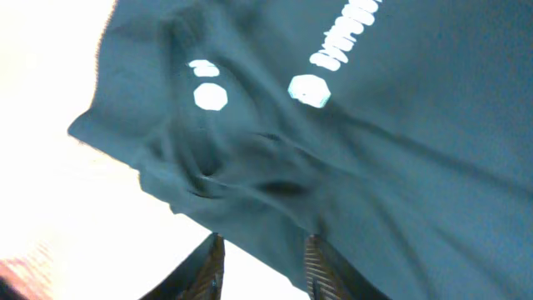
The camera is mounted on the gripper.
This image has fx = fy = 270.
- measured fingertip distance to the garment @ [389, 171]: 5.5 in
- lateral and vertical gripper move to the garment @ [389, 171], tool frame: right: 3.6 in, down: 1.0 in
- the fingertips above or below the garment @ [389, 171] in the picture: below
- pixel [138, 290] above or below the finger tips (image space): below
